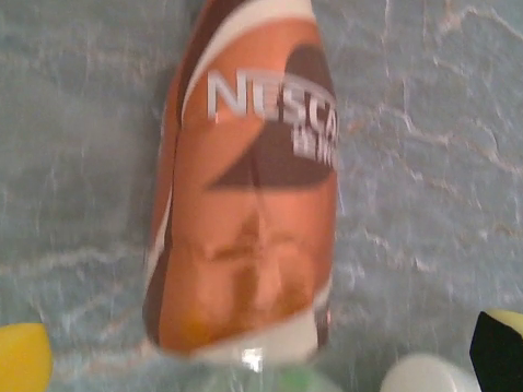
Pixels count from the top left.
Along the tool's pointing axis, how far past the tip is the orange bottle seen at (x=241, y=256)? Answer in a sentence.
Along the gripper's pointing direction, the orange bottle seen at (x=241, y=256) lies ahead of the fingertips by 1.9 cm.

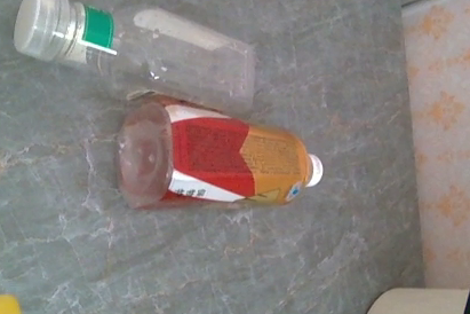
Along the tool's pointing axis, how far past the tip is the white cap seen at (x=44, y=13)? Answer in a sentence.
Along the gripper's pointing direction, the white cap seen at (x=44, y=13) lies ahead of the fingertips by 18.4 cm.

